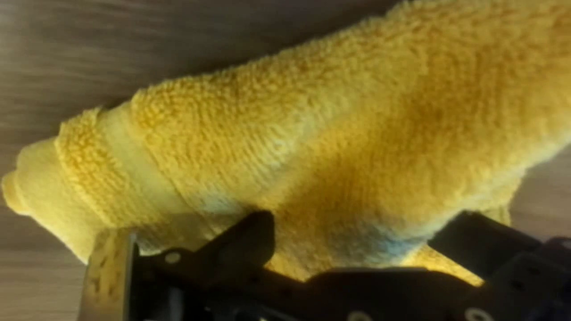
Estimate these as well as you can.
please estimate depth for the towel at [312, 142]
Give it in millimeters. about 119 millimeters
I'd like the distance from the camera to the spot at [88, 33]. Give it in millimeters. about 106 millimeters
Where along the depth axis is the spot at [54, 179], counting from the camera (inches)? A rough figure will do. about 5 inches
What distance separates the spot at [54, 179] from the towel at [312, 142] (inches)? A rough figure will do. about 4 inches
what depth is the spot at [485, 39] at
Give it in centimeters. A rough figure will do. about 10 centimeters
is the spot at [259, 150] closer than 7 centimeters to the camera no
